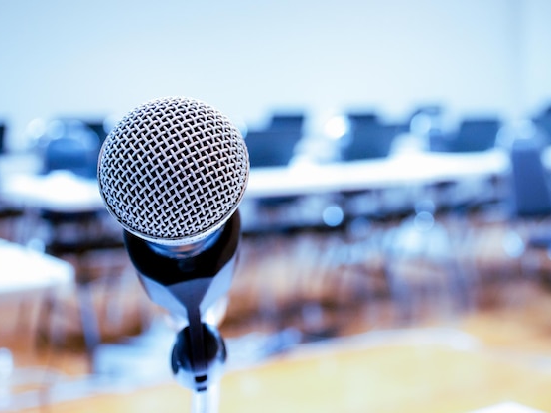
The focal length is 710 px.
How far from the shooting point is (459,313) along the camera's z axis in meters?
3.96

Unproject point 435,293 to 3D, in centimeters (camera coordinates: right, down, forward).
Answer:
(101, 55, 449)

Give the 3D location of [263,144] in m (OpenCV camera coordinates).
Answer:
(-0.06, -0.33, 3.81)

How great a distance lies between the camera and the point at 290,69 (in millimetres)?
7956

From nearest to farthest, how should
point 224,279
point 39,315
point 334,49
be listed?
point 224,279 → point 39,315 → point 334,49

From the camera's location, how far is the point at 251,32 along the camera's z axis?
7.71 m

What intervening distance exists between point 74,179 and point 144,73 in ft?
11.8

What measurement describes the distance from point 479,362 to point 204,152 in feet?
3.43

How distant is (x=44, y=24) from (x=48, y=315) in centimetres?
408

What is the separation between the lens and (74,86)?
6.81 meters

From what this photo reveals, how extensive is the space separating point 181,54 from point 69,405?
223 inches

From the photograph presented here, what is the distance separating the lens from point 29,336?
3.72 meters

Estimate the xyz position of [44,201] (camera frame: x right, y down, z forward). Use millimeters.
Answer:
(-1015, -24, 3117)

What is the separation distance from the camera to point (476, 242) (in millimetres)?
5921

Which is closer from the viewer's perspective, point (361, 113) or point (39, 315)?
point (39, 315)

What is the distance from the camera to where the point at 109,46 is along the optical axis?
6958 mm

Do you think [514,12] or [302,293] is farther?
[514,12]

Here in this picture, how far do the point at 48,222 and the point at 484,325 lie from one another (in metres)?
2.49

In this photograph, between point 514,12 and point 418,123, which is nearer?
point 418,123

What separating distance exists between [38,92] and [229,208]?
21.8ft

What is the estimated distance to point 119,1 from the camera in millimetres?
7000

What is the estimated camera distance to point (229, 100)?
7.57m

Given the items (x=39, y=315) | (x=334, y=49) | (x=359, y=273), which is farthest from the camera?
(x=334, y=49)
